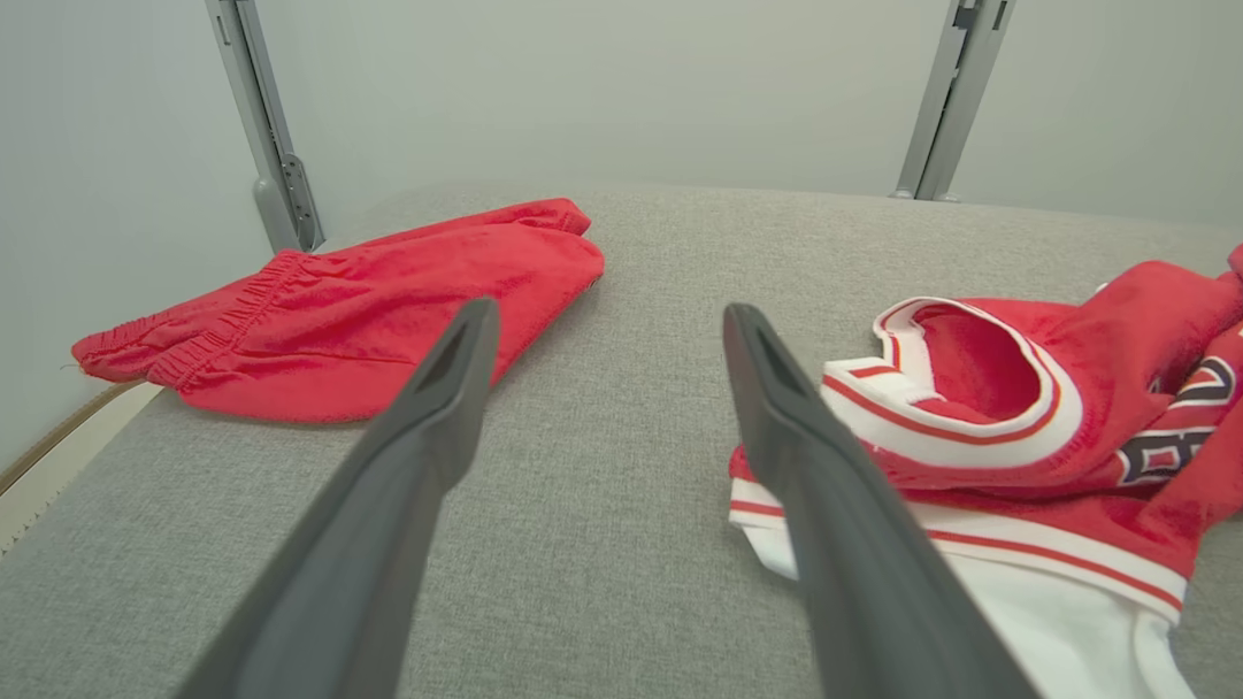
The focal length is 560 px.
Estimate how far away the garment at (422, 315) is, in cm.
31.2
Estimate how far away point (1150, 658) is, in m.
0.169
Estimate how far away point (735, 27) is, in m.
0.741
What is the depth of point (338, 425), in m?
0.261
